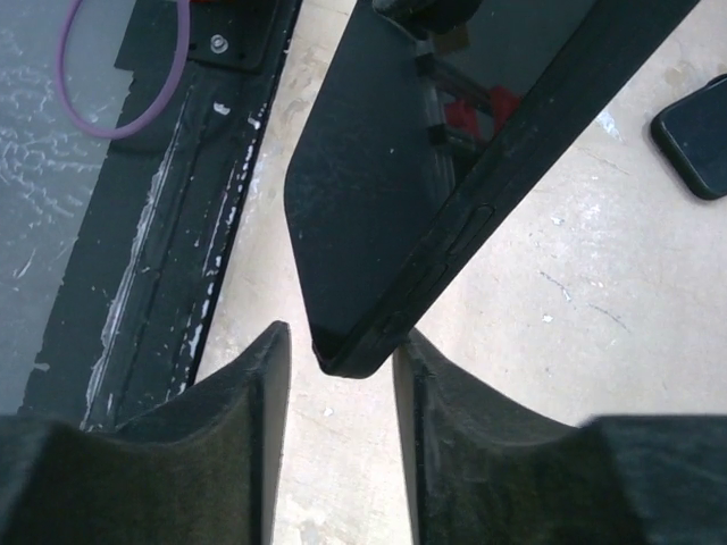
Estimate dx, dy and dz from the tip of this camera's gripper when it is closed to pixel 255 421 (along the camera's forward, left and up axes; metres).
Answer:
(-0.060, 0.013, -0.010)

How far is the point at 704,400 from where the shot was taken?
0.332 meters

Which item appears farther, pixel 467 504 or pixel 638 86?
pixel 638 86

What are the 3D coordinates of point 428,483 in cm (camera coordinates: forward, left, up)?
(8.6, -1.1, -3.7)

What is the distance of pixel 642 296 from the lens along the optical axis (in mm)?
346

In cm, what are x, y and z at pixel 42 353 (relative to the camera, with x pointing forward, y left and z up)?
(34.2, 23.0, -5.8)

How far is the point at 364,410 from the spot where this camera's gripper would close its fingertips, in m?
0.203

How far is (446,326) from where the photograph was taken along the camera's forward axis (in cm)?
34.6

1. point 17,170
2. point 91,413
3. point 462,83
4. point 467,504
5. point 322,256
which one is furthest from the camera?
point 17,170

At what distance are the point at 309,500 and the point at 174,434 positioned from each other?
0.962 feet

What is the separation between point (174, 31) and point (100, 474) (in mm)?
425

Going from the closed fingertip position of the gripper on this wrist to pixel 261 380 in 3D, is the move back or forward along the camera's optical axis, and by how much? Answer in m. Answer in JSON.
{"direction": "back", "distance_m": 0.053}

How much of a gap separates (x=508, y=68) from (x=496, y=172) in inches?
0.62

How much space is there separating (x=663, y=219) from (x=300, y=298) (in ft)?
0.868

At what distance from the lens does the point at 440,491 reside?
0.252ft

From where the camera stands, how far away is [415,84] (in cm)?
9.8

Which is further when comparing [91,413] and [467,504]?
[91,413]

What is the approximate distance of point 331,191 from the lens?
0.127m

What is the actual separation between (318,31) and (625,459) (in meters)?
0.417

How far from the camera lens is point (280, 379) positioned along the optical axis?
121mm

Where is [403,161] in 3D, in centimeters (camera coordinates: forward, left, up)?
(9.9, -0.8, 2.2)

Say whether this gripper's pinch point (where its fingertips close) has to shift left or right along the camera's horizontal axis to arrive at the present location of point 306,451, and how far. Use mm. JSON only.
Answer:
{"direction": "left", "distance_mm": 33}

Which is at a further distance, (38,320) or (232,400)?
(38,320)

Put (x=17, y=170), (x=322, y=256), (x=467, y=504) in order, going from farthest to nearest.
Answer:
1. (x=17, y=170)
2. (x=322, y=256)
3. (x=467, y=504)

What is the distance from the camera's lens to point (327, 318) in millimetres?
125

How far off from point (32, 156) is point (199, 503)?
1.350 ft

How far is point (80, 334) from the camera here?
344 mm
